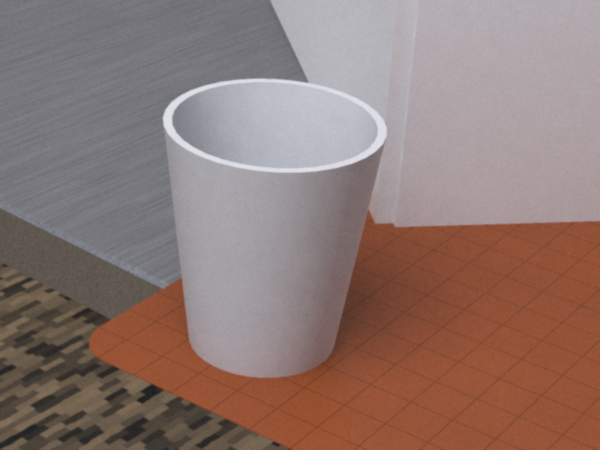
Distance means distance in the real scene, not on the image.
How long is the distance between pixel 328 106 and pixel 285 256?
0.069 meters

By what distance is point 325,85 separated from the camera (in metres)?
0.757

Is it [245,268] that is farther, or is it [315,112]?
[315,112]

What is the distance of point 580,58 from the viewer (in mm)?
644

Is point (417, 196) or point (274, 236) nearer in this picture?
point (274, 236)

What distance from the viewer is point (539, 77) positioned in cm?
64.5

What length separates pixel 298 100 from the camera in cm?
57.4

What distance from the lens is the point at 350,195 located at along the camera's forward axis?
1.728ft

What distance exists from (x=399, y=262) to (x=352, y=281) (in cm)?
2.6

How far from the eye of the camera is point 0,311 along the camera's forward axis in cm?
225.5

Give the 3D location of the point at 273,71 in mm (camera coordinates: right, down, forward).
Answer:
(-14, -78, 807)

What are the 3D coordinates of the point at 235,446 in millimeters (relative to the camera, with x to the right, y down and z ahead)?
(-81, 280, 2008)

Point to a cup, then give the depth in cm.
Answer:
(268,220), 52.0 cm

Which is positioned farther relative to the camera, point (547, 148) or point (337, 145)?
point (547, 148)

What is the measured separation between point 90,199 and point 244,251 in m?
0.160

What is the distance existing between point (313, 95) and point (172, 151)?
0.222ft

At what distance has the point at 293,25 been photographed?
0.832 metres

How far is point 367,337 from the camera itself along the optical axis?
0.588 meters
